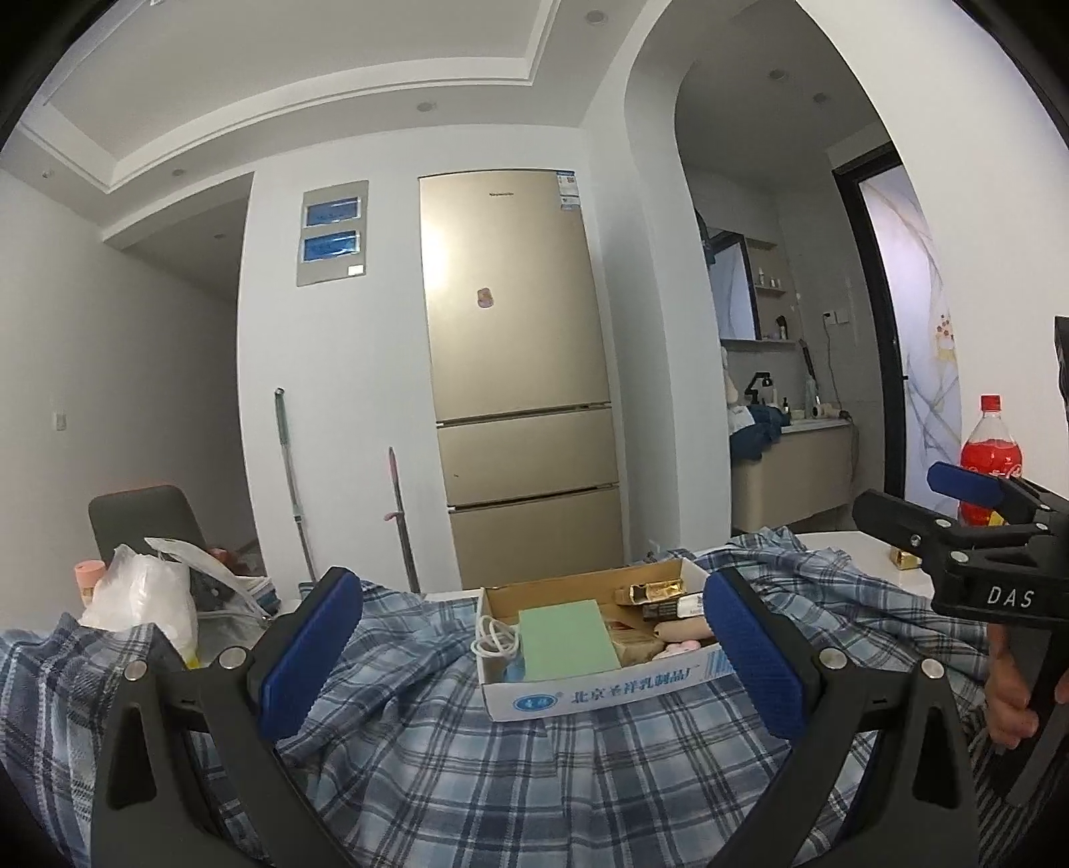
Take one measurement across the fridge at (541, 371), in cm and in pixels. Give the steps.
Actual span: about 51.4 cm
Edges: (432, 384), (604, 365)
Span in pixels = sqrt((604 - 432)^2 + (384 - 365)^2) = 173 px
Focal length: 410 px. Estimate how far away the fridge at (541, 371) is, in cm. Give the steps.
Depth = focal length * actual span / span in pixels = 410 * 51.4 / 173 = 121.8 cm
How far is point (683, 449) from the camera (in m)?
1.37
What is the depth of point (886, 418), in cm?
145.5
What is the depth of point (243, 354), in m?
1.46
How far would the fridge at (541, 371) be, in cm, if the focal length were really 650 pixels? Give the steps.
Depth = focal length * actual span / span in pixels = 650 * 51.4 / 173 = 193.1 cm
